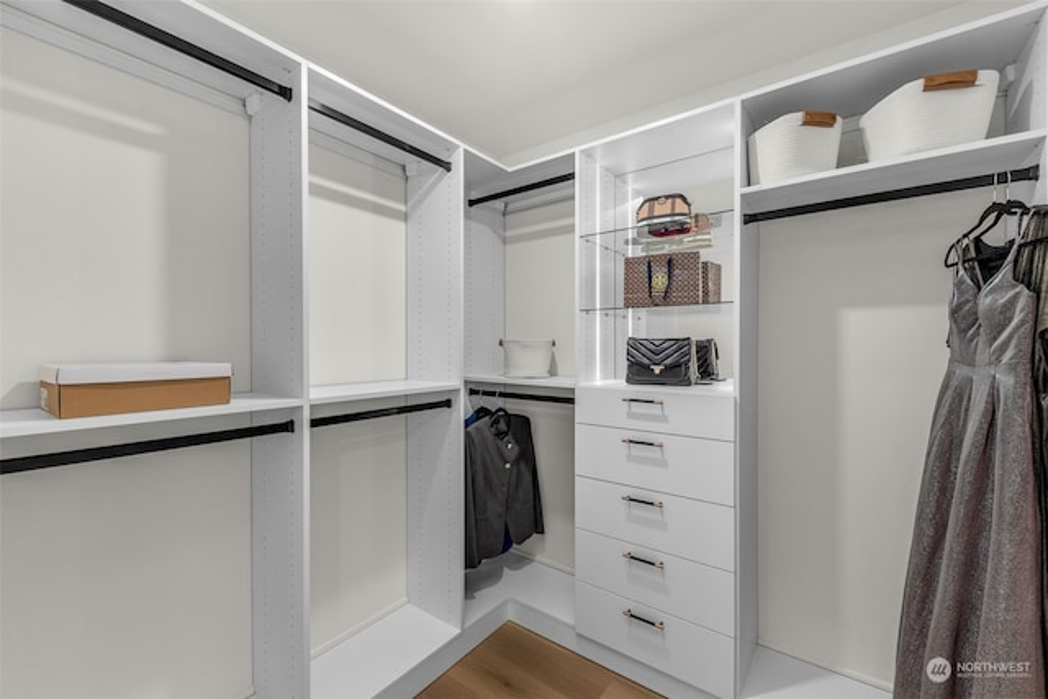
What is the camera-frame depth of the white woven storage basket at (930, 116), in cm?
131.2
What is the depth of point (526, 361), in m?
2.236
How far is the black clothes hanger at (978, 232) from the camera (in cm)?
132.4
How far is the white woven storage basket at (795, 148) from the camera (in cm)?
154.0
